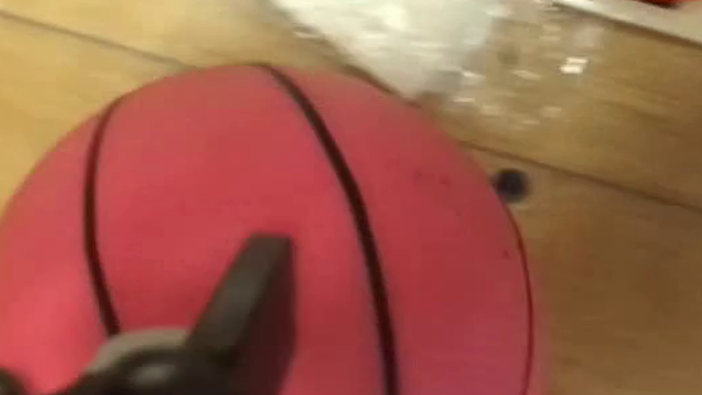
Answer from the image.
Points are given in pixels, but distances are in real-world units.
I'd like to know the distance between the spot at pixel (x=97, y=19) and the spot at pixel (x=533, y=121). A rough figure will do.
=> 12 centimeters
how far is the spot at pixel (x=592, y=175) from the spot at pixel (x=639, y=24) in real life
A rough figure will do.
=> 4 centimeters
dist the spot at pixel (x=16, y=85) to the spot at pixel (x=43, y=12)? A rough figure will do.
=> 2 centimeters
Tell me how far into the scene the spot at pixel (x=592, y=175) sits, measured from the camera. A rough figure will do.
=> 24 centimeters
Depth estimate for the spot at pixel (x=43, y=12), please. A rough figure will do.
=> 26 centimeters
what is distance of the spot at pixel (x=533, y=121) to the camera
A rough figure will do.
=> 24 centimeters
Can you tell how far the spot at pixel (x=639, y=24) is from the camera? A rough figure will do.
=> 23 centimeters
